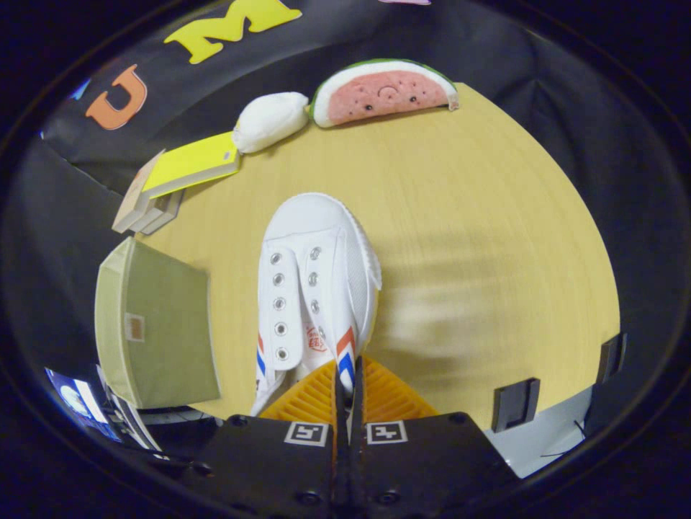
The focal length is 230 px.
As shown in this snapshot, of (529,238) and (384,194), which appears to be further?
(384,194)

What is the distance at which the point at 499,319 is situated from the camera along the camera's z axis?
0.684 ft

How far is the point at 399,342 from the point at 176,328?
12.31 inches

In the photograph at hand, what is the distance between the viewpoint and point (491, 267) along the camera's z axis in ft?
0.757

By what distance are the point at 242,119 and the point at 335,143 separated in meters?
0.221

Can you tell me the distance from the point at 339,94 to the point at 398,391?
46.5cm

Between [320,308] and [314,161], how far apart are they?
14.01 inches

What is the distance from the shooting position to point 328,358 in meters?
0.130

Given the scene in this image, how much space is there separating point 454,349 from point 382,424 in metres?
0.191

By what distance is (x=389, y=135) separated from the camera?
36.1cm

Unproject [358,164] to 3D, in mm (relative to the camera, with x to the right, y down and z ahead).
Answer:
(21, -179, 352)

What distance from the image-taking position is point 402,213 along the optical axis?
0.291 metres

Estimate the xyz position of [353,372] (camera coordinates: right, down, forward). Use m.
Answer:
(0.004, 0.072, 0.116)

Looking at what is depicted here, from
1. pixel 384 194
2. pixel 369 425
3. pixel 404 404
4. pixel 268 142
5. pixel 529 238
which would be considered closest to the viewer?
pixel 369 425

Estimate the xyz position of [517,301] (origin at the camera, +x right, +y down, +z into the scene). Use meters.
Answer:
(0.198, 0.054, 0.207)

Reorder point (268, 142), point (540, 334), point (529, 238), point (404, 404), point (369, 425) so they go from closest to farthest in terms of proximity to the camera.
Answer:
point (369, 425) → point (404, 404) → point (540, 334) → point (529, 238) → point (268, 142)

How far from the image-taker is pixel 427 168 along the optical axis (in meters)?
0.307

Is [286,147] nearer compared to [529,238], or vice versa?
[529,238]

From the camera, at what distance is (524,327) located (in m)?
0.194

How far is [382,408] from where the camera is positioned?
0.079 m

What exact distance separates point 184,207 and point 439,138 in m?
0.608

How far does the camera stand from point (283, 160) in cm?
42.2

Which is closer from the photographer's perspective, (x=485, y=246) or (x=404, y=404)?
(x=404, y=404)
